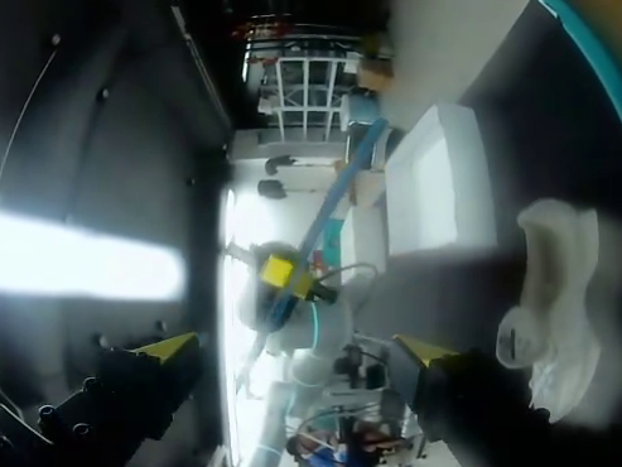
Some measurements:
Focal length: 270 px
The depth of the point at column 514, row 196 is 14.1in.
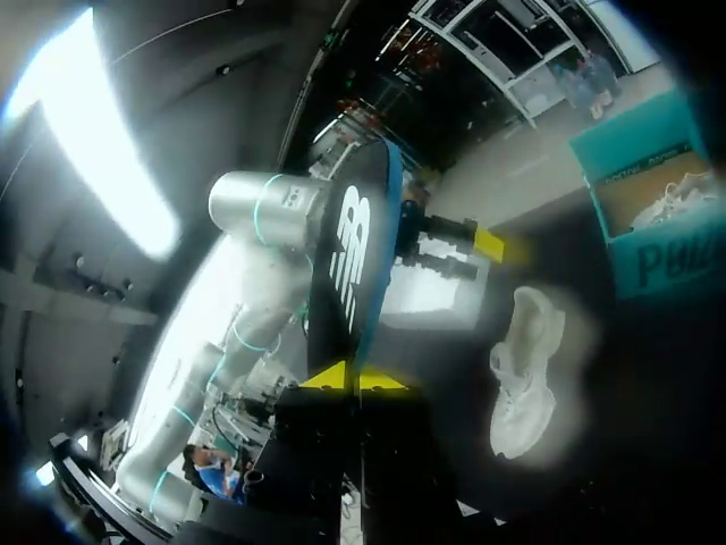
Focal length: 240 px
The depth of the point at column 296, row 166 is 194.4in.
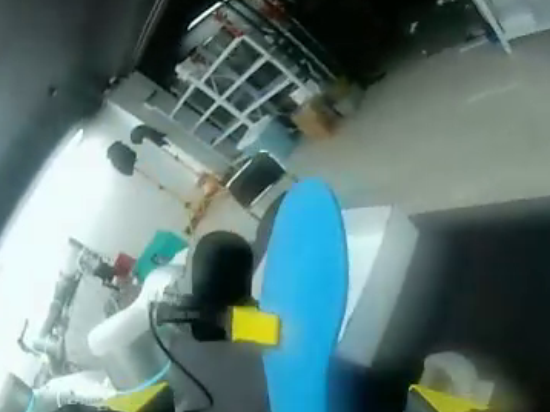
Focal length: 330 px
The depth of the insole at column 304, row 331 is 7.8in.
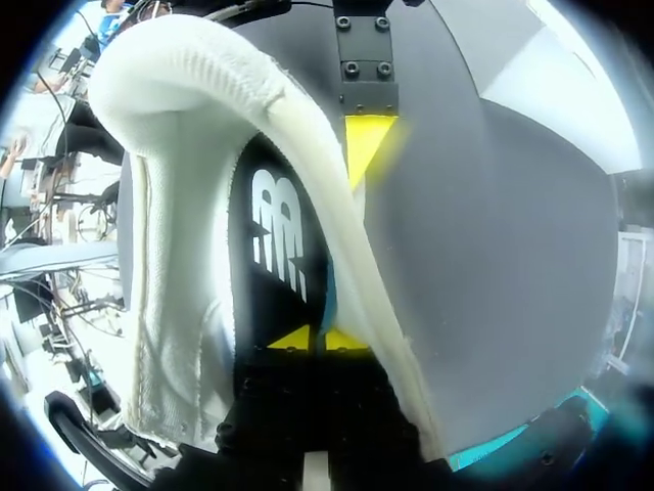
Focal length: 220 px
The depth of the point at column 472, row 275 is 4.5in.
